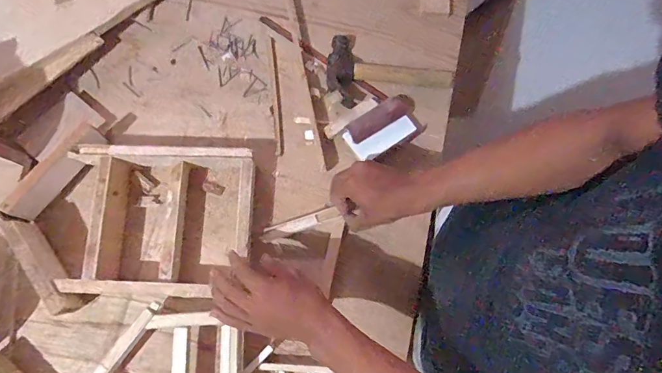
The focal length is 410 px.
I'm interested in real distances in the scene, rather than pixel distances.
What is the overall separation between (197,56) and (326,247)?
41.2 centimetres

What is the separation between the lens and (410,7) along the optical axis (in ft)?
2.609

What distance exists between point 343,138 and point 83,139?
0.398 m

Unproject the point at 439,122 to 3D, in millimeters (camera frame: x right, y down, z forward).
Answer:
(192, -113, 722)

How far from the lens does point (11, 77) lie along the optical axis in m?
0.656

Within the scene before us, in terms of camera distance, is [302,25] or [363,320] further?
[302,25]

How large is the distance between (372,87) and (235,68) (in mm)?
245

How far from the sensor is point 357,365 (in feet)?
1.520

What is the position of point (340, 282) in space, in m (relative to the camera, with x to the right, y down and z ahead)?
(0.016, 0.150, 0.656)

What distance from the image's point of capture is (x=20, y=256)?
60.3 centimetres

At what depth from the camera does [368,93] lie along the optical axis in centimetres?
72.3

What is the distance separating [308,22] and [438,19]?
254mm

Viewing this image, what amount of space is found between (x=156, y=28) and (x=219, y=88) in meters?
0.163

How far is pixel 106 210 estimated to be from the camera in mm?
638

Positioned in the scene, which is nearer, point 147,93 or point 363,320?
point 363,320

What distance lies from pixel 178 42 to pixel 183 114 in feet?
0.461

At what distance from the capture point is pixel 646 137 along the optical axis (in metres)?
0.425

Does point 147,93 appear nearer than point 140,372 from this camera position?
No

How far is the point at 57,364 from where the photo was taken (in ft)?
2.062

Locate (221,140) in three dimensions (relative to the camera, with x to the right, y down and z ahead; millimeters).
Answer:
(-181, -77, 694)

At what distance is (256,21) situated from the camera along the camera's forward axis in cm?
75.0
